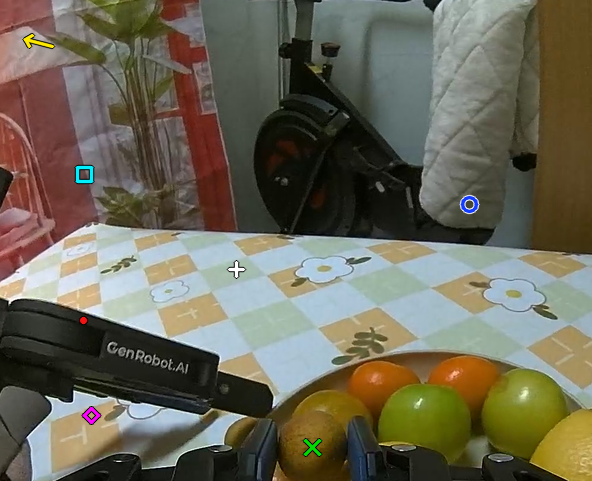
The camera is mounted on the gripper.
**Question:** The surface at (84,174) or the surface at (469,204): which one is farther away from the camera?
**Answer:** surface at (84,174)

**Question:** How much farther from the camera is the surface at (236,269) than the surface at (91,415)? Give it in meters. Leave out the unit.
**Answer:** 0.177

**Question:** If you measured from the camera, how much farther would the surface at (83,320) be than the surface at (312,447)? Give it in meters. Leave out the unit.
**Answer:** 0.020

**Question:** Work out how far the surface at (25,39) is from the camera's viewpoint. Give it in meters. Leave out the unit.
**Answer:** 0.792

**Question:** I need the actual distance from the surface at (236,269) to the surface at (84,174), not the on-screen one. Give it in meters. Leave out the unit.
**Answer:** 0.718

